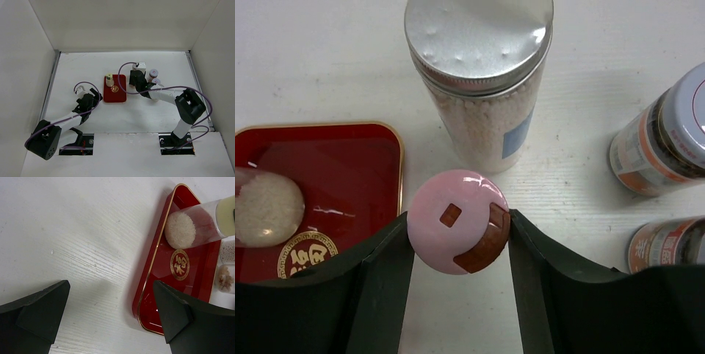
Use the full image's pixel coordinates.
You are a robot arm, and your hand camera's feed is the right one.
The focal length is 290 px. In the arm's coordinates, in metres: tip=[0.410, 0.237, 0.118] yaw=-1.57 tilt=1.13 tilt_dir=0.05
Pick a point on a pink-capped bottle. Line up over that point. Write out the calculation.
Pink-capped bottle: at (448, 247)
Spot straight below the gripper: (461, 217)
Gap right in the picture ≈ -0.001 m
Gap up in the picture ≈ -0.016 m
Picture right, in the arm's axes = (cos(yaw), sin(yaw)) = (cos(-1.57), sin(-1.57)) = (0.001, -1.000)
Picture up, in the arm's axes = (-sin(yaw), cos(yaw)) = (1.000, 0.001)
Move = gap right × picture right + gap up × picture up = -0.001 × (0.001, -1.000) + (-0.016) × (1.000, 0.001) = (-0.016, 0.001) m
Goal = tip + move = (0.410, 0.237) + (-0.016, 0.001) = (0.394, 0.238) m
Length of the move = √((-0.016)² + 0.001²) = 0.016 m
Lined up before moving (within 0.02 m)? 0.016 < 0.02, so yes
